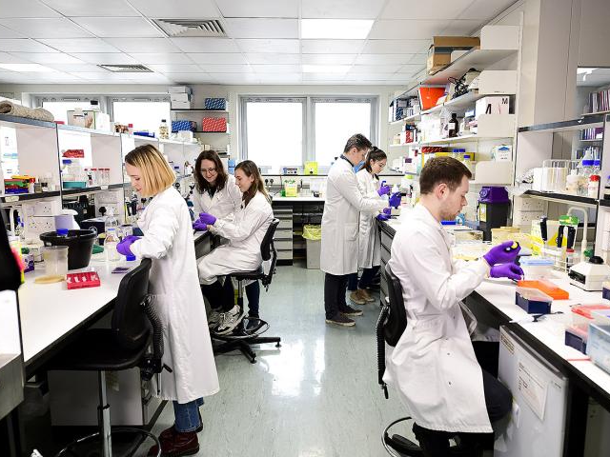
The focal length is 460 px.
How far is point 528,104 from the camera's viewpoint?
3201mm

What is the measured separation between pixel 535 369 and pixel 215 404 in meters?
1.80

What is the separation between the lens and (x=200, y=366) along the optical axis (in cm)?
215

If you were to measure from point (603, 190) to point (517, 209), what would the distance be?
44.3 inches

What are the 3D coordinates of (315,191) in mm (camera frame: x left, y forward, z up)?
(-167, 6826, 550)

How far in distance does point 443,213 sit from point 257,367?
184 cm

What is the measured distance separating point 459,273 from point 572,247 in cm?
99

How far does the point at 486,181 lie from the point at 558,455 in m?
2.24

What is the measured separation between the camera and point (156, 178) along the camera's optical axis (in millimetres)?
2184

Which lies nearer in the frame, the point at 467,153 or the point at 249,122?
the point at 467,153

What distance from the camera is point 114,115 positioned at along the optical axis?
7.95 metres

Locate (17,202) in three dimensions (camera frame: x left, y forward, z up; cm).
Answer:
(143, 230, 13)

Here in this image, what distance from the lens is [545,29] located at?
3.07 meters

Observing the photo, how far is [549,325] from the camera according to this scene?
158 centimetres

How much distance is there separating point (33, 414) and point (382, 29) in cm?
406

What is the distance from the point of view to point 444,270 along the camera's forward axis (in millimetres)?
1672

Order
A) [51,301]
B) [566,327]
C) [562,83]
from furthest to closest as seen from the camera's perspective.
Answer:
[562,83] > [51,301] > [566,327]

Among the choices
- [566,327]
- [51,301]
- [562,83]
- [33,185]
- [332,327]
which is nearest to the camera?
[566,327]

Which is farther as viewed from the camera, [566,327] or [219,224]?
[219,224]

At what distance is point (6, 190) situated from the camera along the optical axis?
7.49ft

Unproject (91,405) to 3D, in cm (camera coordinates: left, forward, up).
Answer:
(106, 230, -88)

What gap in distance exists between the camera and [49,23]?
415cm
